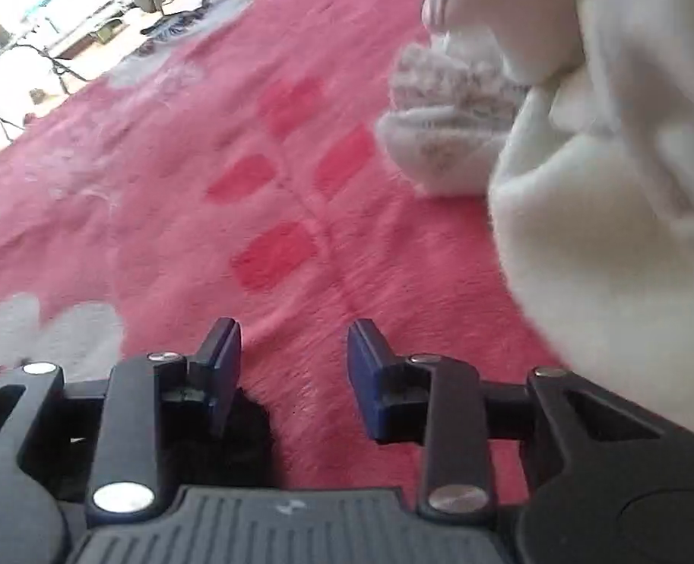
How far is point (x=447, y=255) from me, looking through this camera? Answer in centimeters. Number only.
24
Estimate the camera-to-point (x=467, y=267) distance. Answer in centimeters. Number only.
23
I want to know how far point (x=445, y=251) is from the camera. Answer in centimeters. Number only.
24
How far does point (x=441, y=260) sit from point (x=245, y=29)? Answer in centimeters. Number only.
39
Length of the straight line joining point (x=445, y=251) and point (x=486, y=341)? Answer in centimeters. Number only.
5
